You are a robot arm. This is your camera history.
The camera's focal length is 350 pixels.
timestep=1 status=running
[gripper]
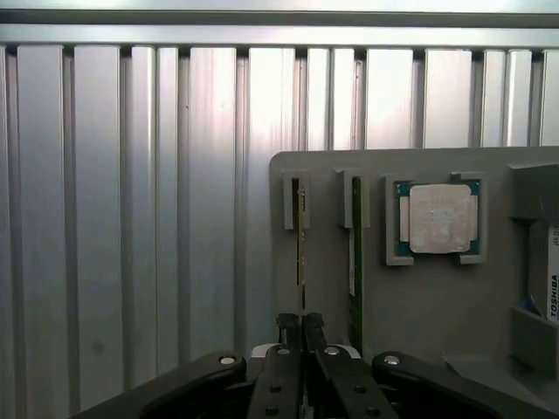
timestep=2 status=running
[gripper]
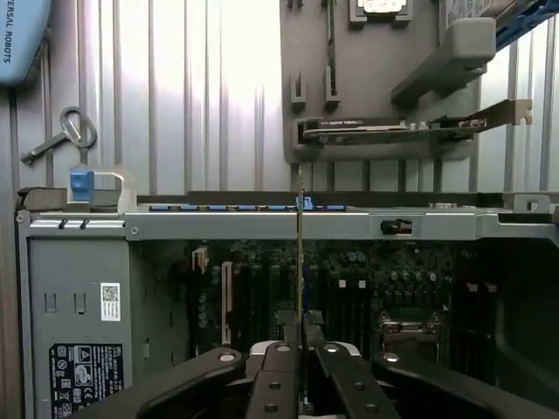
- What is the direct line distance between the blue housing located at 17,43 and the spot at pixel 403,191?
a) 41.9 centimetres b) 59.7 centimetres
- a
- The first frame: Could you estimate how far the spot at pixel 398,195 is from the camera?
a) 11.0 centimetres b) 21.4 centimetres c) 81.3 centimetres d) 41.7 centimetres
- b
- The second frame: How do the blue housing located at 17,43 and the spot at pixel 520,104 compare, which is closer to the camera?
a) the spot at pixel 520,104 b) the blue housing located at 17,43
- a
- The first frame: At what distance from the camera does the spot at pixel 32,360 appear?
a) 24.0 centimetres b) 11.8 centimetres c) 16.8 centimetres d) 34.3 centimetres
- a
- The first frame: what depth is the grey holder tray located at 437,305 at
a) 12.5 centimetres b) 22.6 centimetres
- b
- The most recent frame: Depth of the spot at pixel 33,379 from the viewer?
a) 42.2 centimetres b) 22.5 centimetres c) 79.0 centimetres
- b
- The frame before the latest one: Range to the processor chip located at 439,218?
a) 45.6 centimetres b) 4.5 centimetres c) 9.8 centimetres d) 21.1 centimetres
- d
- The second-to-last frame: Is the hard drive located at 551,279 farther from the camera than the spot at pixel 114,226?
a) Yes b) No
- b
